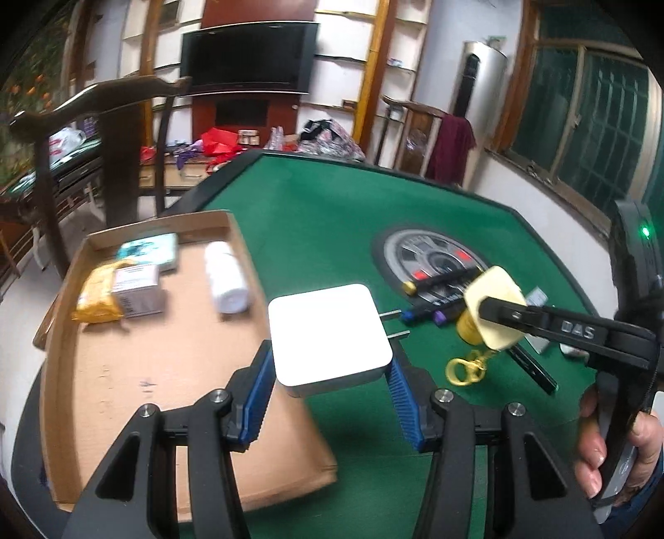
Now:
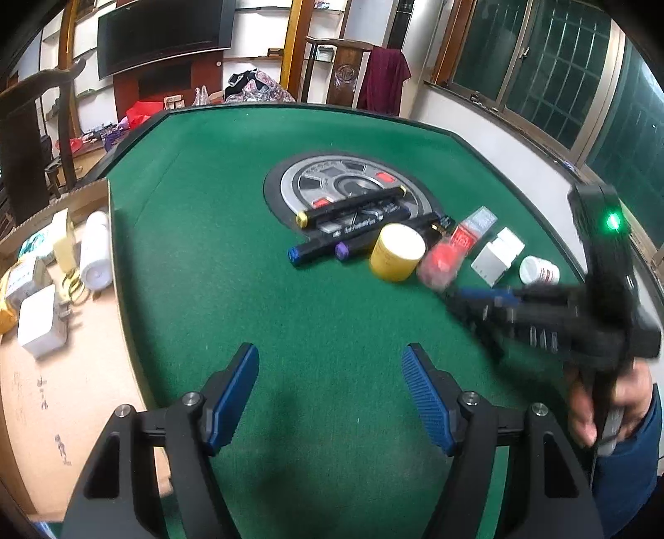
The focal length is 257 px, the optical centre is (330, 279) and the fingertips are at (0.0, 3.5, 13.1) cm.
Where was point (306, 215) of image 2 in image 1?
[414, 285]
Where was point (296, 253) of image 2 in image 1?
[408, 315]
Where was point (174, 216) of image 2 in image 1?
[294, 264]
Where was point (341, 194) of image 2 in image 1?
[433, 269]
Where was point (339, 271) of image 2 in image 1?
[436, 332]
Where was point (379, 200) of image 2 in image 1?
[461, 277]
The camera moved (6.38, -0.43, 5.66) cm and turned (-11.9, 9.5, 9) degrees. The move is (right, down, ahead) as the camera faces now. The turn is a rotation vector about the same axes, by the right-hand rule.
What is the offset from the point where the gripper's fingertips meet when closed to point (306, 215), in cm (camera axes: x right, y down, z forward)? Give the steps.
Same point in image 1: (414, 285)
Lens distortion: small
Without the rotation = (414, 285) rotated by (11.9, -9.5, -9) degrees = (366, 222)
Shift in x = 366 - 306 = 60 px
Pixels from centre = 366 - 330 = 36 px
Depth = (focal length * move right - pixels from centre * move ahead) / shift = (257 * 6.38 - 36 * 5.66) / 60 = (1639.66 - 203.76) / 60 = 1435.9 / 60 = 23.9 cm
Right of the camera ≈ -2.3 cm
Down from the camera ≈ -6.2 cm
From the fingertips = (right, down, depth) - fingertips = (-2.3, -6.2, 23.9) - (0.0, 3.5, 13.1) = (-2.3, -9.7, 10.8) cm
Is that point where the fingertips would close? no
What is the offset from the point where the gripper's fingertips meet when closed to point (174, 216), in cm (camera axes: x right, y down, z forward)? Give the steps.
Same point in image 1: (294, 264)
Lens distortion: too large to triangulate
Estimated depth ≈ 22.7 cm
Right of the camera ≈ -16.4 cm
Down from the camera ≈ -6.7 cm
From the fingertips = (right, down, depth) - fingertips = (-16.4, -6.7, 22.7) - (0.0, 3.5, 13.1) = (-16.4, -10.2, 9.6) cm
Is that point where the fingertips would close? no
